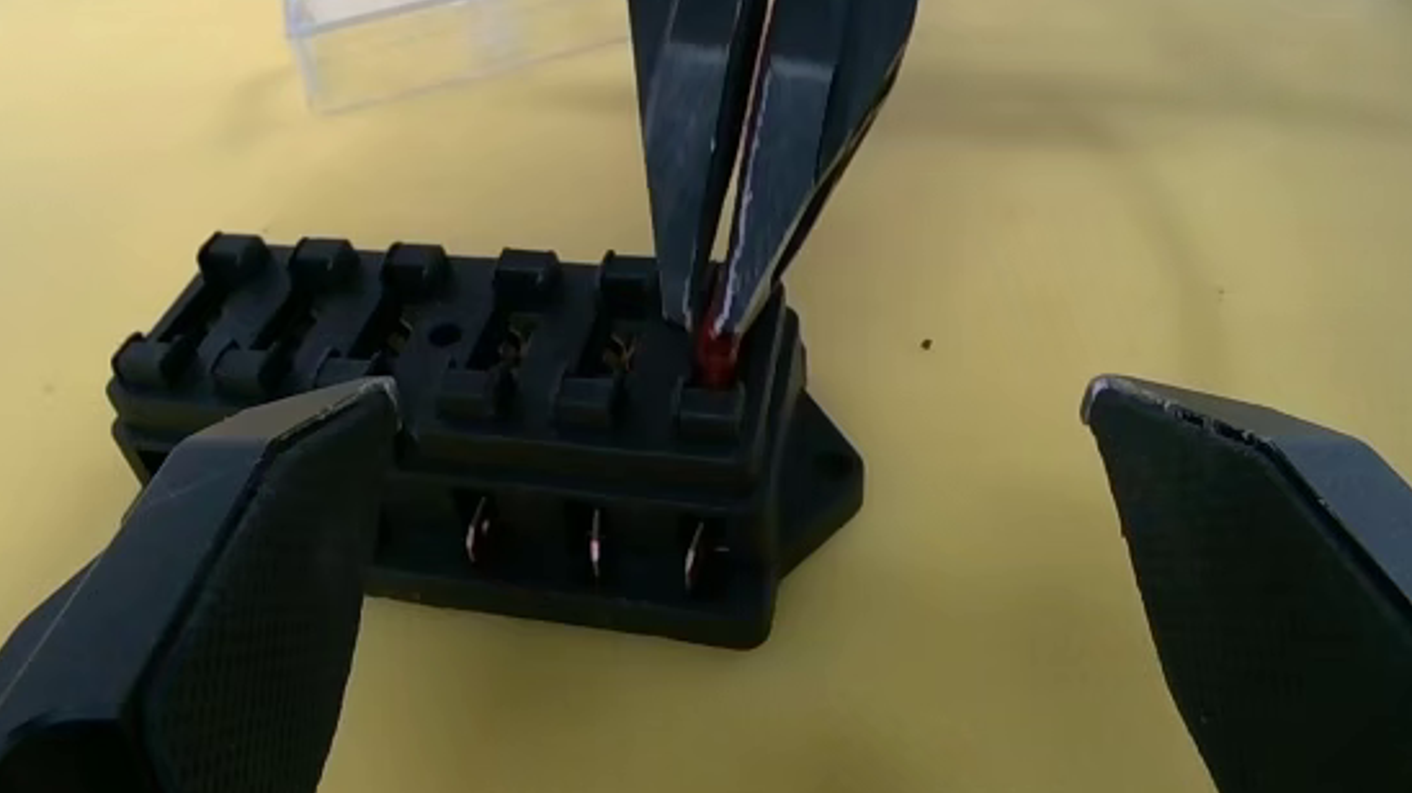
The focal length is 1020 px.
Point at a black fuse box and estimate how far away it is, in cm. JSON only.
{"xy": [575, 485], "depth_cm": 12.1}
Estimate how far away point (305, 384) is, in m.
0.131
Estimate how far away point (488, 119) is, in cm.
23.6
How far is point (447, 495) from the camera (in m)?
0.126
